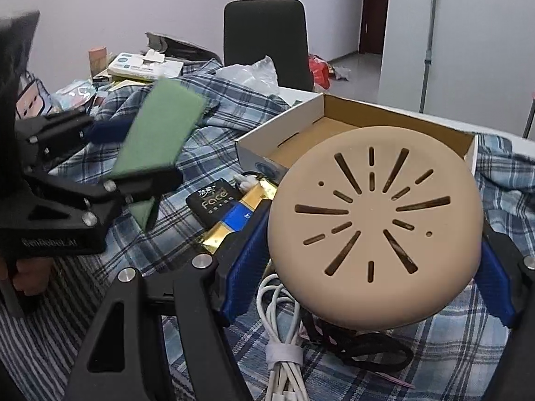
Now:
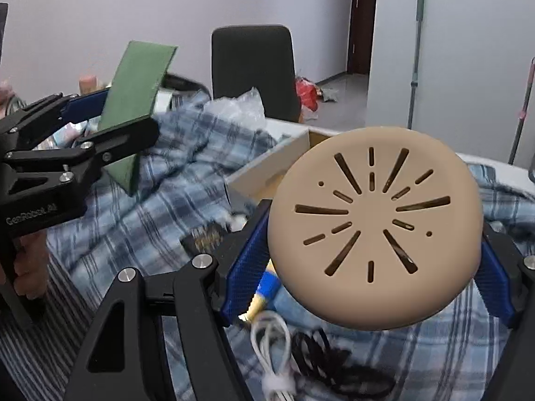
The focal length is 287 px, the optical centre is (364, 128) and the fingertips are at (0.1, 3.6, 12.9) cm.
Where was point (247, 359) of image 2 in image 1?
[251, 327]
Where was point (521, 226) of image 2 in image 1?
out of view
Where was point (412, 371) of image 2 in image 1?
[429, 342]
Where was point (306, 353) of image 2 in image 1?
[316, 321]
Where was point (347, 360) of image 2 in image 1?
[357, 332]
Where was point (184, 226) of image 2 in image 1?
[191, 188]
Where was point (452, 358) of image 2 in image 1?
[473, 328]
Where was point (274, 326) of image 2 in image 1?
[282, 291]
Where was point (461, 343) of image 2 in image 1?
[482, 313]
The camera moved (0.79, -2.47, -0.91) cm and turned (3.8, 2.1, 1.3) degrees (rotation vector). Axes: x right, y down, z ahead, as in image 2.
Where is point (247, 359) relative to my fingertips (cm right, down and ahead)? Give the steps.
In image 1: (251, 327)
Lens distortion: too large to triangulate
Depth ≈ 14.8 cm
Right of the camera ≈ -8.8 cm
Down from the camera ≈ 17.3 cm
Offset = (right, down, depth) - fingertips = (-8.8, 17.3, 14.8) - (0.1, 3.6, 12.9) = (-8.9, 13.7, 1.9) cm
Between the fingers? no
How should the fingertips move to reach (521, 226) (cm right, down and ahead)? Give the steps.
In image 1: out of view, so can't triangulate
Depth ≈ 28.6 cm
Right of the camera ≈ 18.5 cm
Down from the camera ≈ 11.5 cm
Offset = (right, down, depth) - fingertips = (18.5, 11.5, 28.6) - (0.1, 3.6, 12.9) = (18.4, 7.9, 15.7) cm
Between the fingers? no
